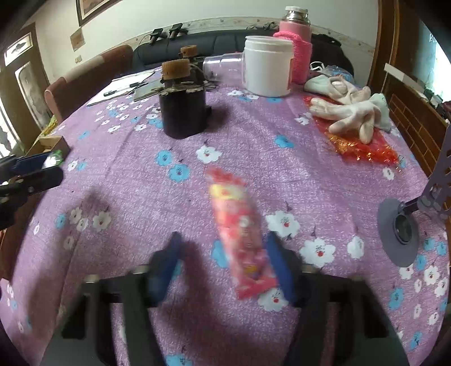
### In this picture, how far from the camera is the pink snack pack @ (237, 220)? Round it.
5 inches

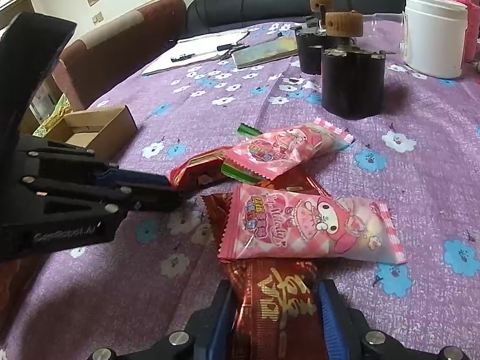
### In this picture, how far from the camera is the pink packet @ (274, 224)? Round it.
5 inches

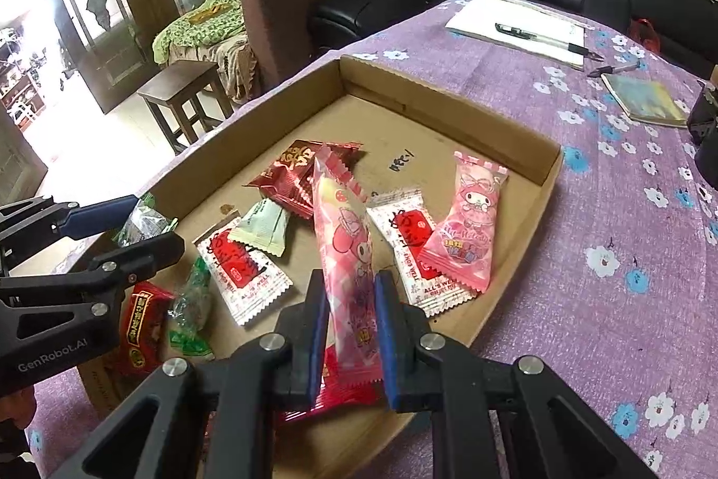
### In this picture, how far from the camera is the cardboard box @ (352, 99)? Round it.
11 inches

